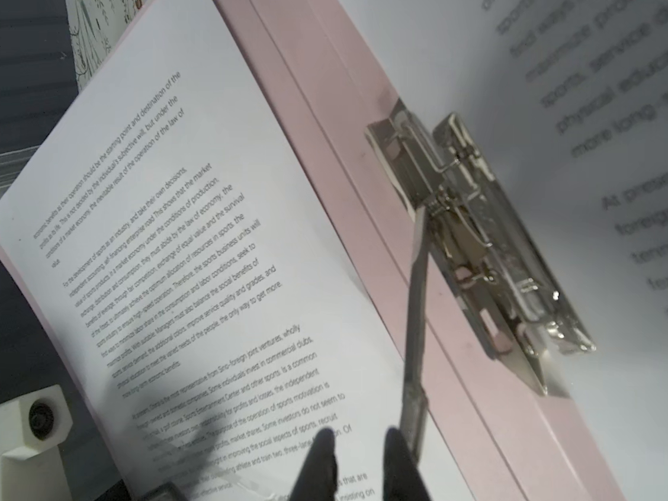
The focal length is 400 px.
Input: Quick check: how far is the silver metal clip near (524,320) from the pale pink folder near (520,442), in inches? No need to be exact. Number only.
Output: 2
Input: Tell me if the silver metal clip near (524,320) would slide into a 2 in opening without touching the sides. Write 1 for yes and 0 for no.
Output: 1
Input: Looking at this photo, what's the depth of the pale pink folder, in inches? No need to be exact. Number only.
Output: 5
